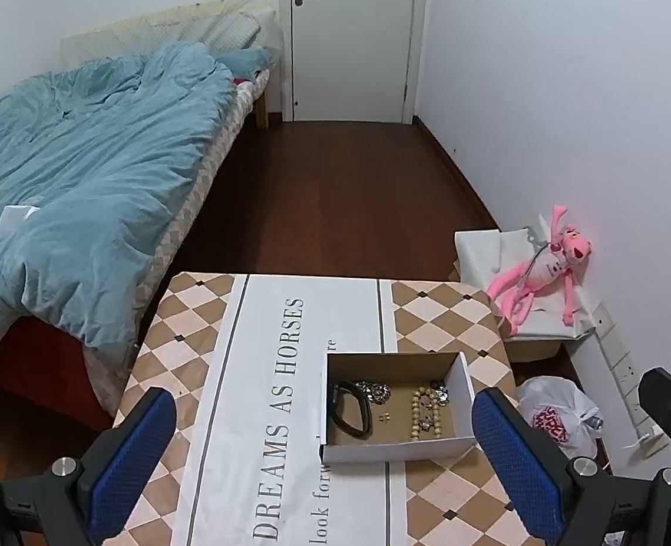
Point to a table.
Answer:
(443, 321)

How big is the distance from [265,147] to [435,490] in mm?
2065

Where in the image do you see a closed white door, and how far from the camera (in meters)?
(355, 2), 1.827 meters

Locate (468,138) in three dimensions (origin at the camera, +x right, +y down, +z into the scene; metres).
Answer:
(0.665, -0.671, 1.637)

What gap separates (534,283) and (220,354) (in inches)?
34.56

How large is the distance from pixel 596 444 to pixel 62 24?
140.21 inches

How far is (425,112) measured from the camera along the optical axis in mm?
2226

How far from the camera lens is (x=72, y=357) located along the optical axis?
49.2cm

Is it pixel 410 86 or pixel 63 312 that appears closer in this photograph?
pixel 63 312

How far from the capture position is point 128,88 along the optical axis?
1.400m

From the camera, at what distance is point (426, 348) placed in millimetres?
524

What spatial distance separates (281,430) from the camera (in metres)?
0.420

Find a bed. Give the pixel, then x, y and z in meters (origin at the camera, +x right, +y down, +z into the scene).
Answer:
(43, 197), at (-0.697, -0.190, 0.645)

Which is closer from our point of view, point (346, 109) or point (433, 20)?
point (433, 20)

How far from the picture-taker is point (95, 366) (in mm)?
495

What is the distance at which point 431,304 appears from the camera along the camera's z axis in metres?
0.588

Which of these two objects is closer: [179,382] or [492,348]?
[179,382]

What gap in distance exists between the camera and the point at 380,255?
1385mm

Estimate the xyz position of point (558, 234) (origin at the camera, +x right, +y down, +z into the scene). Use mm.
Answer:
(642, -113, 893)

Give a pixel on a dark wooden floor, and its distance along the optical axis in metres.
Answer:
[349, 191], 1.712 metres

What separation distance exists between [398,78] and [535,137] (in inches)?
57.60
